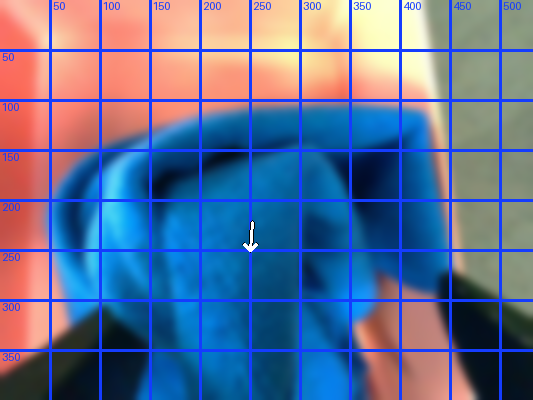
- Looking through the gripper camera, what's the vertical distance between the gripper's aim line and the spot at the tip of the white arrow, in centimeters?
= up 2.8
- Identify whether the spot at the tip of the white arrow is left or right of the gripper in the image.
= left
